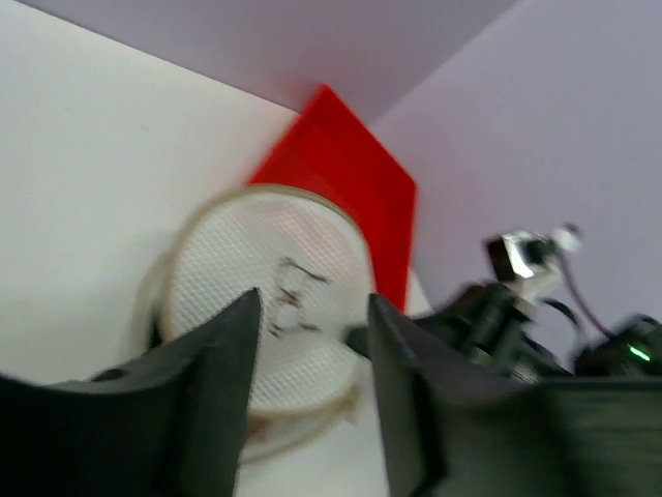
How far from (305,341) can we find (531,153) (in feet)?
2.13

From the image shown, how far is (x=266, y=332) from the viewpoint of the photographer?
0.875ft

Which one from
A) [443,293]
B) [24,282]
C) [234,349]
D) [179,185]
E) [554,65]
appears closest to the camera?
[234,349]

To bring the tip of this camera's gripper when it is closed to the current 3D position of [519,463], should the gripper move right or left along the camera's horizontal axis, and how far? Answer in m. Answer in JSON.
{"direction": "right", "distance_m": 0.025}

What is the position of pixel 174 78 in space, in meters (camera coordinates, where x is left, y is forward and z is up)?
(0.225, 0.583, 0.251)

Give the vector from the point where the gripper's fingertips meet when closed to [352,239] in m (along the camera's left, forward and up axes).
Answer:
(-0.023, 0.165, 0.027)

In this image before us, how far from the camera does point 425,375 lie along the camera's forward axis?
7.5 cm

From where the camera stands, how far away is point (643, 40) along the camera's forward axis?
634 millimetres

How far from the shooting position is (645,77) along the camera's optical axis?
63.2 centimetres

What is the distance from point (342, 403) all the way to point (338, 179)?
22.05 inches

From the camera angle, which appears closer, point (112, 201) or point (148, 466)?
point (148, 466)

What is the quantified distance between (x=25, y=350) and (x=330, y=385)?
0.23m

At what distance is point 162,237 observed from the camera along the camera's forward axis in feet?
1.45

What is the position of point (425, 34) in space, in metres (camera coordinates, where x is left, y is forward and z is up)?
(-0.181, 0.755, 0.406)

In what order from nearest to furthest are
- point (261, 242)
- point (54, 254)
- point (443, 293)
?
1. point (261, 242)
2. point (54, 254)
3. point (443, 293)

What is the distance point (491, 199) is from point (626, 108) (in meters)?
0.25

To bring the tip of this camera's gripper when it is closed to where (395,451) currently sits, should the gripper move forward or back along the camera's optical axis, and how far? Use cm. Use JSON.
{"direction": "back", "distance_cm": 5.8}

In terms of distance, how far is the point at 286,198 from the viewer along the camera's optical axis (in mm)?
294

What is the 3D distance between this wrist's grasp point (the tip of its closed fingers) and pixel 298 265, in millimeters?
143

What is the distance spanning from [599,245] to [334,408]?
0.60 m

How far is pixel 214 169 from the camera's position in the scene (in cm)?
55.5

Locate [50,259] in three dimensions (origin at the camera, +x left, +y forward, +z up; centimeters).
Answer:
(24.4, 34.9, -0.7)

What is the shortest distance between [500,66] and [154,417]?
2.906ft

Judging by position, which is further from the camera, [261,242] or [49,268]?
[49,268]

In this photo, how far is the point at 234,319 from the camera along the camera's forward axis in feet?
0.37

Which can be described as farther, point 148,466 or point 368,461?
point 368,461

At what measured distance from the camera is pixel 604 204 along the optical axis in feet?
2.19
